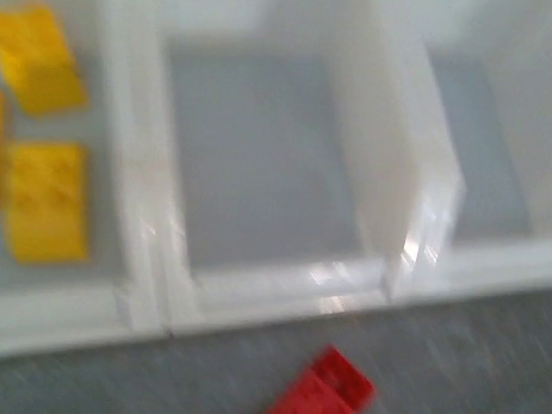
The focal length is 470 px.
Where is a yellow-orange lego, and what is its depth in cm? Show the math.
Pixel: (44, 223)
Opposite edges: (45, 143), (45, 261)
Span in the image = 261 - 143 = 118 px
True span ≈ 5.7 cm
Depth = focal length × true span / span in the image = 470 × 5.7 / 118 = 22.7 cm
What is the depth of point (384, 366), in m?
0.257
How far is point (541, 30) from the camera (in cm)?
28.0
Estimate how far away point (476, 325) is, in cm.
27.7
